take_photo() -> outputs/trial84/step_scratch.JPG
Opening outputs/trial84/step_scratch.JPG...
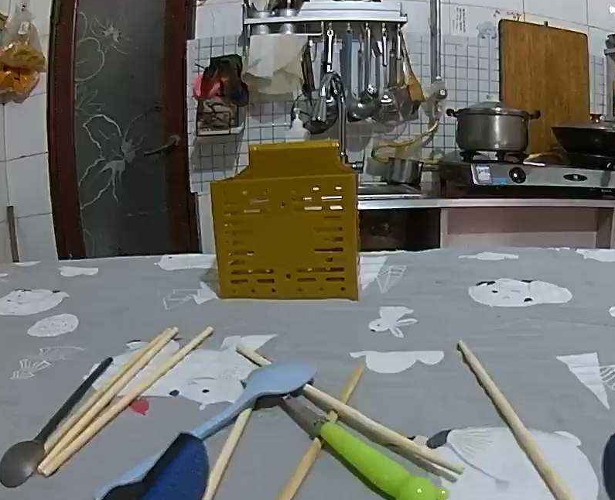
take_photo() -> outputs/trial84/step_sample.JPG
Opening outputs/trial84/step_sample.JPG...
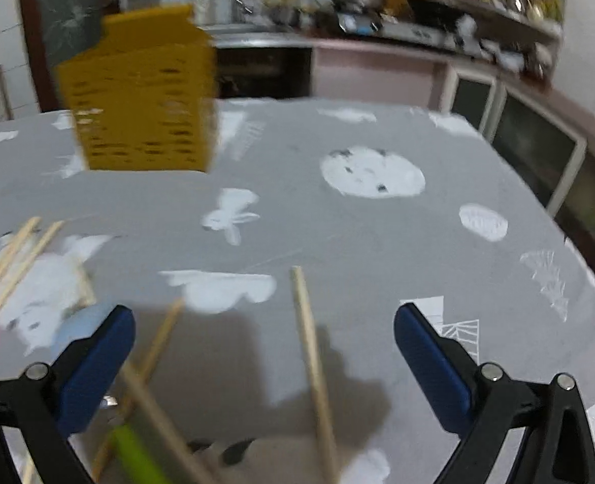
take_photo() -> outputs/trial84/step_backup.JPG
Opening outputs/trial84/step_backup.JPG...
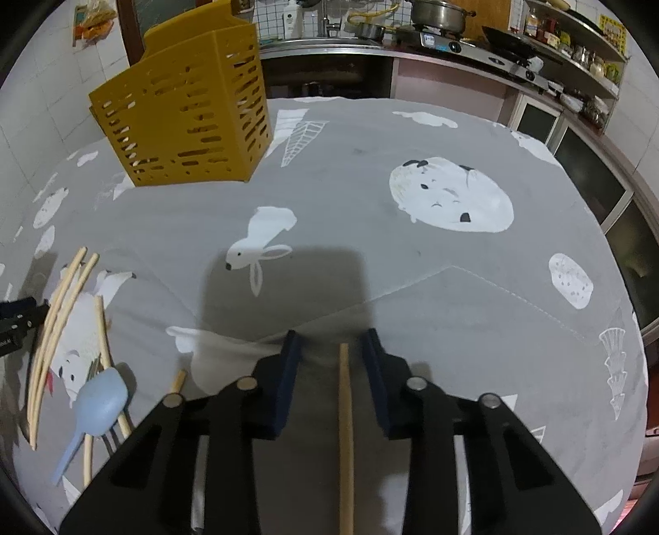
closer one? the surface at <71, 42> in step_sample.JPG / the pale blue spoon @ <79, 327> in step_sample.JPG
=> The pale blue spoon @ <79, 327> in step_sample.JPG
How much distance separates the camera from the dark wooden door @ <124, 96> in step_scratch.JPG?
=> Roughly 175 centimetres
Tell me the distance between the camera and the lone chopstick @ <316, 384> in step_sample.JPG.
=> Roughly 16 centimetres
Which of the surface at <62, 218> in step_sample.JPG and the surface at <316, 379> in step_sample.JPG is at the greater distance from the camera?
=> The surface at <62, 218> in step_sample.JPG
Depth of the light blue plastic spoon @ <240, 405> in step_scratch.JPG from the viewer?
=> Roughly 28 centimetres
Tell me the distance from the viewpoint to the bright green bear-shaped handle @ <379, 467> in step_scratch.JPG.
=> Roughly 21 centimetres
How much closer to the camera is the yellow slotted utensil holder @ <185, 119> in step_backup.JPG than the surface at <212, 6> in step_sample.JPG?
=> 96 centimetres
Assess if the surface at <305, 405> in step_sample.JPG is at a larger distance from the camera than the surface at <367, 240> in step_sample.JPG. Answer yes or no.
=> No
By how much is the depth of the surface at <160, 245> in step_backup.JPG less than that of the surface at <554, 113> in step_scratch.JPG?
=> 157 centimetres
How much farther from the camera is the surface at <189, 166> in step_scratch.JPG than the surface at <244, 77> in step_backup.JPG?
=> 165 centimetres
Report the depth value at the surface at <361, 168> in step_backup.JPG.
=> Roughly 20 centimetres
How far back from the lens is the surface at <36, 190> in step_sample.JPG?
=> Roughly 26 centimetres
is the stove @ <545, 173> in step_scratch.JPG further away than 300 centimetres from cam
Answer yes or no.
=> No
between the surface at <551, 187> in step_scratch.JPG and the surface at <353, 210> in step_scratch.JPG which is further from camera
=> The surface at <551, 187> in step_scratch.JPG
